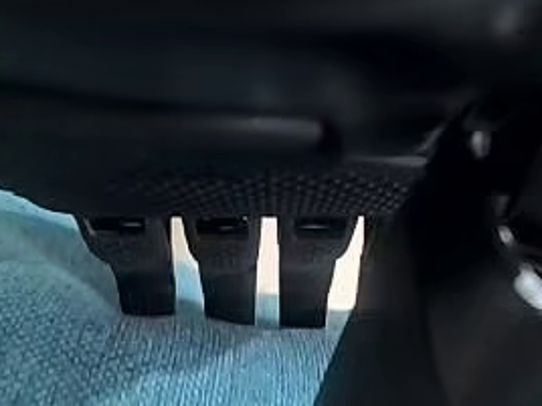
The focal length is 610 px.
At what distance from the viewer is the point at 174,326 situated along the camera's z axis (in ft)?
0.419

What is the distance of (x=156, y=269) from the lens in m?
0.114

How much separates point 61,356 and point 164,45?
0.286 feet

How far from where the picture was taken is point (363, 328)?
0.073 meters

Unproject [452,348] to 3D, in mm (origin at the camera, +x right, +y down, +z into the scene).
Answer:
(19, 15, 61)

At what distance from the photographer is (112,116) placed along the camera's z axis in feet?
0.216

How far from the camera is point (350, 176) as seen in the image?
3.01 inches

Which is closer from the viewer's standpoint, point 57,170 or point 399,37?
point 399,37

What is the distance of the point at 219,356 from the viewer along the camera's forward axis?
0.408 ft

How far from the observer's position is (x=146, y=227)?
4.25 inches

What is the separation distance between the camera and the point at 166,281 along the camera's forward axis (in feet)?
0.394

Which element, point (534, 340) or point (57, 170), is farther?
point (57, 170)

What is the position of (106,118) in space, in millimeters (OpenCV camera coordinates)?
(-17, -9, 66)

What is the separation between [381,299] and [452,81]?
0.082 ft

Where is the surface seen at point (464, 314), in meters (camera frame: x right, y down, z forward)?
(0.020, 0.011, 0.060)

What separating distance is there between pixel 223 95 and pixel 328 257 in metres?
0.053

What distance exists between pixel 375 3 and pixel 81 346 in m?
0.098

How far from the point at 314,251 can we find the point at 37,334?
6.4cm

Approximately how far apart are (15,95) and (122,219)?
0.139 feet

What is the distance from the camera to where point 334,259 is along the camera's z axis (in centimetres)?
11.1
